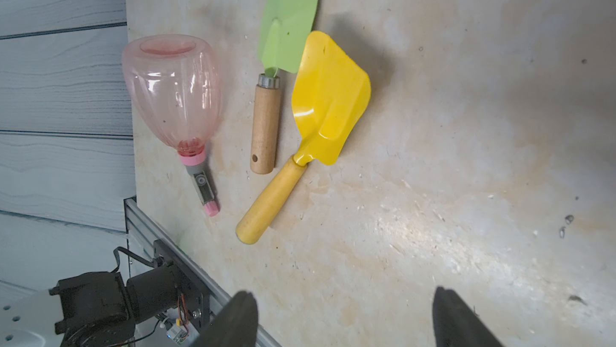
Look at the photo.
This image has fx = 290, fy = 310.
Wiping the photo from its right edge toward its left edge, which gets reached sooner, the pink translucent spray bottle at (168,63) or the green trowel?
the green trowel
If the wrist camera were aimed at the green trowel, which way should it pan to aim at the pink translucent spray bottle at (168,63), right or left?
left
